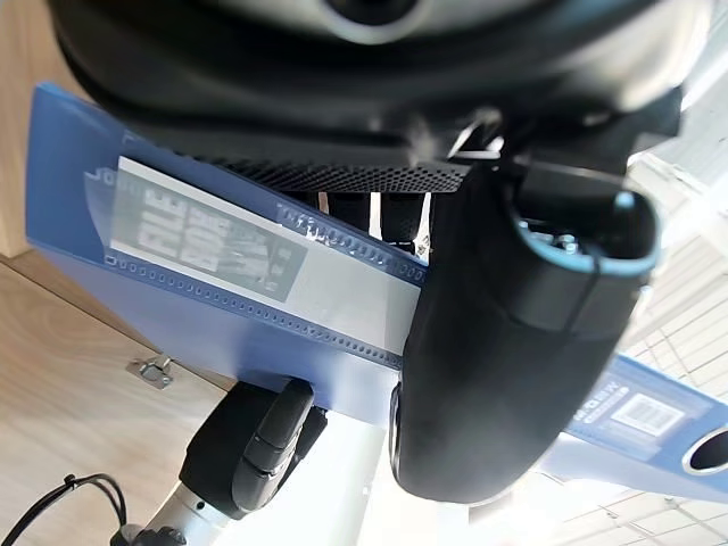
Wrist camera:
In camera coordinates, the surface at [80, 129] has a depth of 2.9 inches.
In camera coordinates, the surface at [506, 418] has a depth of 2.5 inches.
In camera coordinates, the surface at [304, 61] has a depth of 1.8 inches.
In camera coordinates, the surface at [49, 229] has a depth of 3.5 inches.
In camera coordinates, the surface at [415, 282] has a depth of 3.3 inches.
